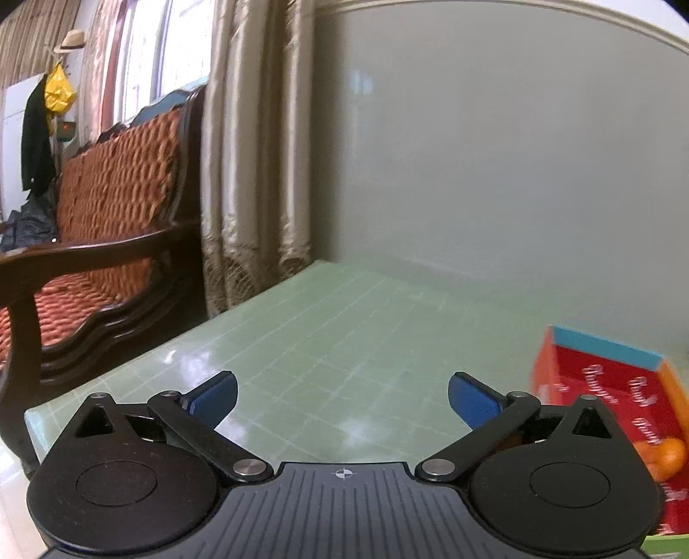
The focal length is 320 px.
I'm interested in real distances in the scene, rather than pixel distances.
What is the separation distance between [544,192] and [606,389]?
0.999 feet

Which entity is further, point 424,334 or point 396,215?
point 396,215

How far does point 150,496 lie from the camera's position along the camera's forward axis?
1.76 inches

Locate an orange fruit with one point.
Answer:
[663, 458]

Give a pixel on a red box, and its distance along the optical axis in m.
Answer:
(603, 387), 0.260 m

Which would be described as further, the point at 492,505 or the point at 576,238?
the point at 576,238

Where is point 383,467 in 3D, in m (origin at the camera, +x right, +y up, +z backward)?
(0.009, -0.037, -0.062)

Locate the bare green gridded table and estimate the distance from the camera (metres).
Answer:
[327, 340], 0.350 metres

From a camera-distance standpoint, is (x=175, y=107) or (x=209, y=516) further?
(x=175, y=107)

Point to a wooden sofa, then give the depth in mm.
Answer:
(108,207), 784 mm

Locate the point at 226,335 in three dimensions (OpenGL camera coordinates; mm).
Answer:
(-131, -43, -341)

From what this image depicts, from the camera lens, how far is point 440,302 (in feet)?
1.498

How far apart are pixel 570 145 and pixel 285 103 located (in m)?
0.487

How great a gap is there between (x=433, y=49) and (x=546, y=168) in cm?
27.4

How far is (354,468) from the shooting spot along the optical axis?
6.2 centimetres

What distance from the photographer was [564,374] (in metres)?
0.283

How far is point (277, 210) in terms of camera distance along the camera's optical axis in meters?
0.595

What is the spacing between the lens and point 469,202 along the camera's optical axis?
47.9 cm

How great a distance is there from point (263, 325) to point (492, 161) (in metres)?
0.417

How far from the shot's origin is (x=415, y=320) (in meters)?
0.401

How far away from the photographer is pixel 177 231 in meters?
0.579
